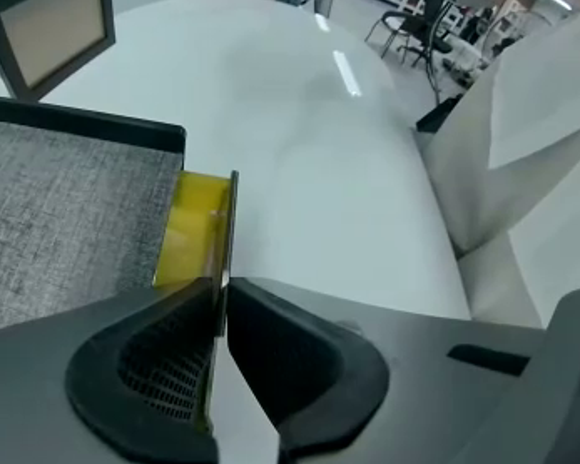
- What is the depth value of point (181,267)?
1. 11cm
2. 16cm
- 2
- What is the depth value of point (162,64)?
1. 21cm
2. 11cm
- 1
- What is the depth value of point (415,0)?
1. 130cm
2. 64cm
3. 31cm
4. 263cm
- 4
